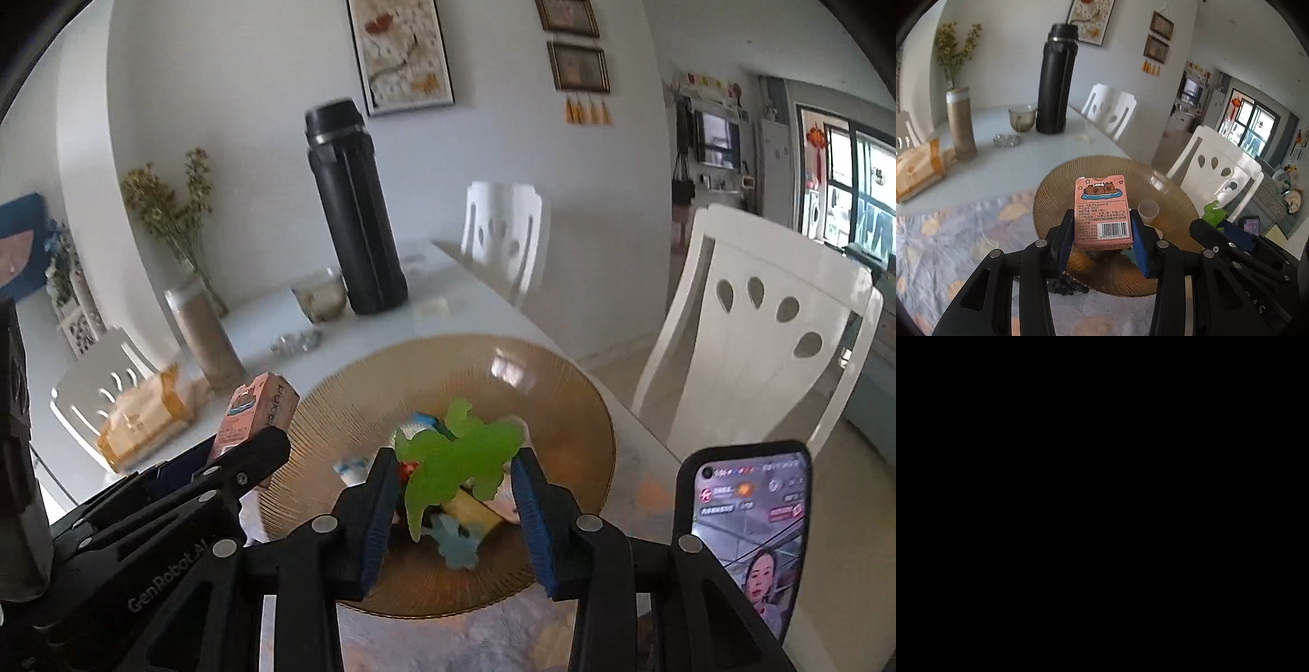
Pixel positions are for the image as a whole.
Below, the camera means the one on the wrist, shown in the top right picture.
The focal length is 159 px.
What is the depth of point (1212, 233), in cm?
9.7
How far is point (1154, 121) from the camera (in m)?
1.447
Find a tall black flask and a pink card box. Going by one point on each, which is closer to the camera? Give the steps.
Tall black flask: pixel (1056, 84), depth ~ 41.4 cm
Pink card box: pixel (1099, 204), depth ~ 11.3 cm
Depths: 11.3 < 41.4
Closer: pink card box
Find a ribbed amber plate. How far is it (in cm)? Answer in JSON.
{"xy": [1061, 186], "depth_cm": 26.7}
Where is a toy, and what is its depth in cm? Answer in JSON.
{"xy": [1212, 213], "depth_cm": 12.3}
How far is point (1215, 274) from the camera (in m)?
0.050
